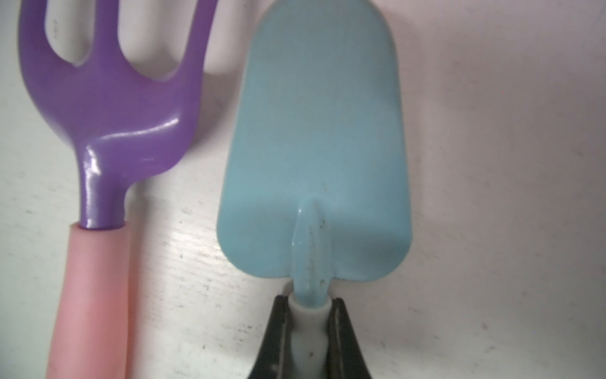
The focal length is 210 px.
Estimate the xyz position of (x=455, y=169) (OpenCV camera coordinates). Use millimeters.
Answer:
(63, -7, 88)

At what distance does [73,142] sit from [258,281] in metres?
0.081

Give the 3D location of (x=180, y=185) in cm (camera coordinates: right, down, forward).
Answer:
(-5.1, -0.1, 8.8)

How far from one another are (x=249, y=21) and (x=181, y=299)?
11.1 centimetres

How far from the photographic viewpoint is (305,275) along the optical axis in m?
0.081

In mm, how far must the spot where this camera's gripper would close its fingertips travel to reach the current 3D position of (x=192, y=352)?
56

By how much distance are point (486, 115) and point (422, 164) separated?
3.1cm

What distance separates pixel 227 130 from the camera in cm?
8.5

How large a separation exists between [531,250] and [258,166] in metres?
0.121

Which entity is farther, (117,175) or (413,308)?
(413,308)

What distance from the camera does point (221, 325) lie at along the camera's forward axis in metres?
0.096

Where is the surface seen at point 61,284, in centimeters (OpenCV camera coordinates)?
(-10.7, 3.9, 9.3)

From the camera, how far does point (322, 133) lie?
3.25 inches

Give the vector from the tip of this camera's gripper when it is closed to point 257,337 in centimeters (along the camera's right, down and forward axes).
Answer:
(-2.3, 1.3, 0.2)

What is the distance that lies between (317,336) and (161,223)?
76mm

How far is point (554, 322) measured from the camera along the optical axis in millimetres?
95

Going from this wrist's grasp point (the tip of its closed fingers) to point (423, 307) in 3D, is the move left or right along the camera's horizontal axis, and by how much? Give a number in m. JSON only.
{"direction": "right", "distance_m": 0.053}

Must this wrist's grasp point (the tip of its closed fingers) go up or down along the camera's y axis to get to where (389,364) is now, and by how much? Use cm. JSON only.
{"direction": "down", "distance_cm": 2.6}

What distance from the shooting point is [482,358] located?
0.319 ft

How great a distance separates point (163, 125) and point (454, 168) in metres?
0.111

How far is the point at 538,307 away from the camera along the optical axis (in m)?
0.094

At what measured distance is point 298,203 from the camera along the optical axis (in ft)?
0.275

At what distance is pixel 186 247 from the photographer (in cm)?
9.1
